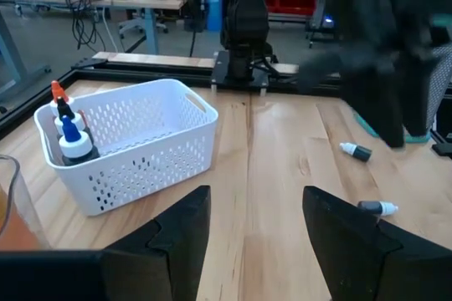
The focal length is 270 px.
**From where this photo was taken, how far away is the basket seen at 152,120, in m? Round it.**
0.44 metres

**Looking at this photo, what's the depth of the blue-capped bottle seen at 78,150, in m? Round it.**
0.26 metres

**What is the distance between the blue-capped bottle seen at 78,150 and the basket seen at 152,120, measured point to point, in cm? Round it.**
18 centimetres

